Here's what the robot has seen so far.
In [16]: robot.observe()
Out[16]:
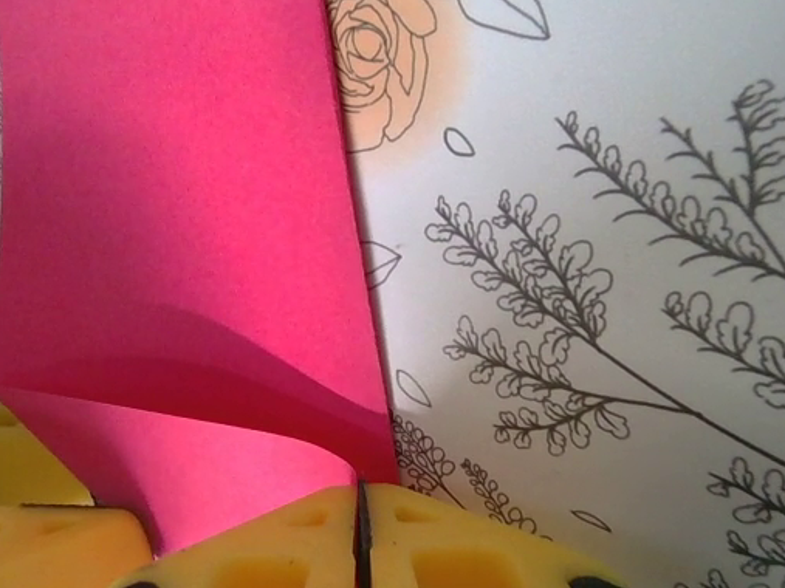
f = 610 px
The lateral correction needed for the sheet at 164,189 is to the left.
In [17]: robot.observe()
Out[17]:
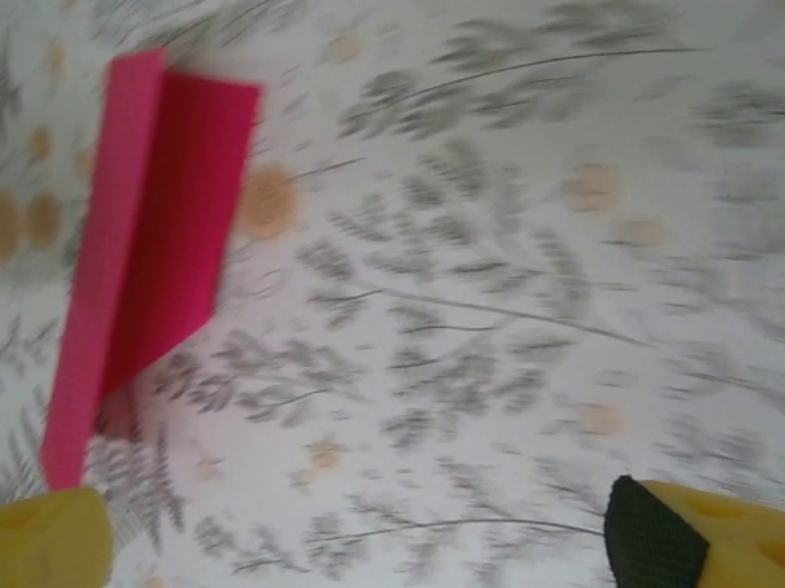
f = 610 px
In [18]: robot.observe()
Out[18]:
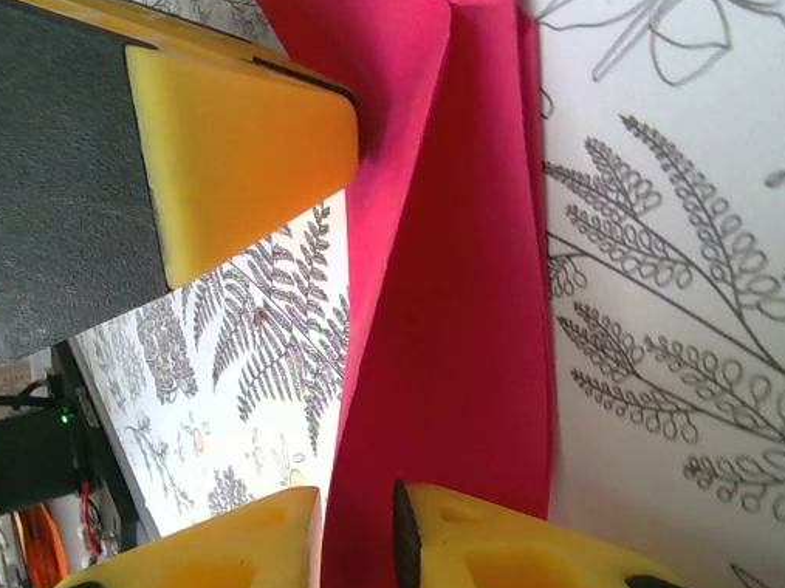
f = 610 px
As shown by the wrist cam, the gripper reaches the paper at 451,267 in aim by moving up.
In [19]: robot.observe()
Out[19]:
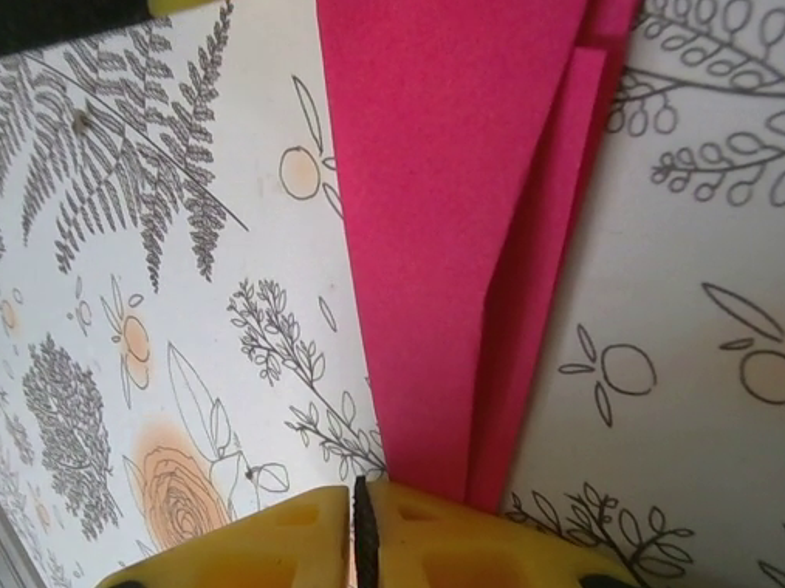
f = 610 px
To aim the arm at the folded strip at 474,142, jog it 1 centimetre to the right and 6 centimetres up.
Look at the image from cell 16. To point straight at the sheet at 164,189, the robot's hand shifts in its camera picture up.
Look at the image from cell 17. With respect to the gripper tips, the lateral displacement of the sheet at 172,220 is 8 centimetres to the left.
